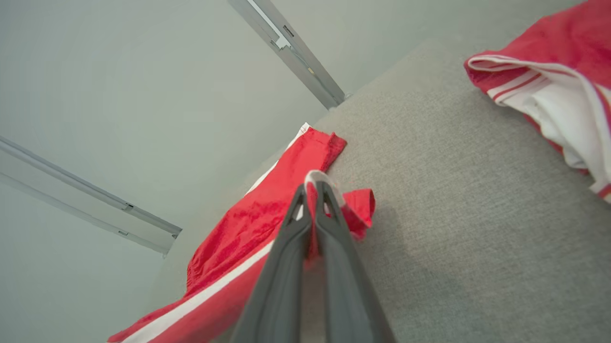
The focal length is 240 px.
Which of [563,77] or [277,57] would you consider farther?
[277,57]

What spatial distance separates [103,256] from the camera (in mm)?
925

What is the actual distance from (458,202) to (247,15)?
64.7 cm

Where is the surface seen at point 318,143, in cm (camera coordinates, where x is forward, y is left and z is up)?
(35.9, -1.8, 4.3)

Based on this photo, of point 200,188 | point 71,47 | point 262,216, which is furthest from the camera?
point 200,188

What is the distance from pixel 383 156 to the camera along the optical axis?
10.06 inches

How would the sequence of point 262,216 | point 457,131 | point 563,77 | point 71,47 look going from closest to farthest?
point 563,77, point 457,131, point 262,216, point 71,47

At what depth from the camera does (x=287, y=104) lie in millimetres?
747

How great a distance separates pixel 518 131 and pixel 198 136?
0.85 metres

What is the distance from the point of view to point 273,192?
1.113ft

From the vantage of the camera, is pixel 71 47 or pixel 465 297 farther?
pixel 71 47

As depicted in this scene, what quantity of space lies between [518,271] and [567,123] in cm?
9.0

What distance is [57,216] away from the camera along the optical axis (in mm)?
881

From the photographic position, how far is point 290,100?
73.8 cm

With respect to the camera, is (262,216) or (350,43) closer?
(262,216)

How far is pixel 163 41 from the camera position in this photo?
61.9cm

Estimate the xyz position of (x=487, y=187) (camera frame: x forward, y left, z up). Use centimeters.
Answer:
(16.7, -13.1, -1.2)

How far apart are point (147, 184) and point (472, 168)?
1.12 metres

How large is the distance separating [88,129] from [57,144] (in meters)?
0.17

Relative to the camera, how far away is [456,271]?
0.505 feet

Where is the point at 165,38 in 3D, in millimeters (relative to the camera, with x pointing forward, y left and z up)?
(616, 380, 359)

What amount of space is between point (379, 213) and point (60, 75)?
0.97m

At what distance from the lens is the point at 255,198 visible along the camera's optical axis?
35.7cm
